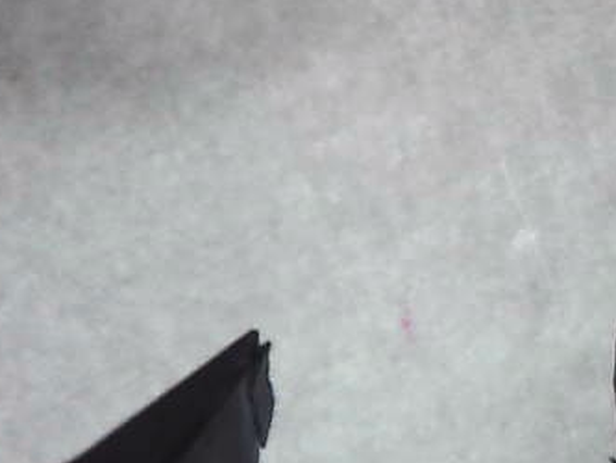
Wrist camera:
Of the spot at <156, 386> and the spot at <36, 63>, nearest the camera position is the spot at <36, 63>.
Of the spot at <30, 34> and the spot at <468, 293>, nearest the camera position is the spot at <30, 34>.
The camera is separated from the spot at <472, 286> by 22.3 centimetres.
